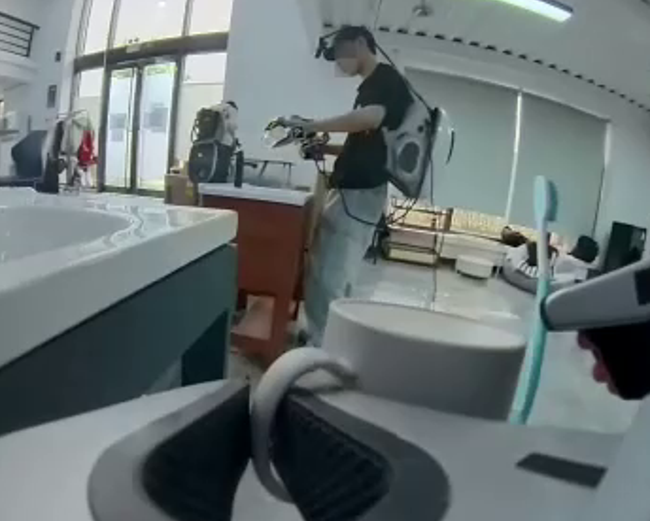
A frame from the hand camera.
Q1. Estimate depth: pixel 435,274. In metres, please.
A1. Roughly 3.530 metres.

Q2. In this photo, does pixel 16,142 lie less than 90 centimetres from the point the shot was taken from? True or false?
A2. False.

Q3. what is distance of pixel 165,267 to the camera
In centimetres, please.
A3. 16.4 centimetres from the camera.

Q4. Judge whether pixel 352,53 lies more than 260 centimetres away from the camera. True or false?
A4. False.

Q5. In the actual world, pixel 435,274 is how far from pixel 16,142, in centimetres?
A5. I'd say 446.1 centimetres.

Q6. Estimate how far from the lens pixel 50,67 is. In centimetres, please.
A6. 295.1 centimetres or so.

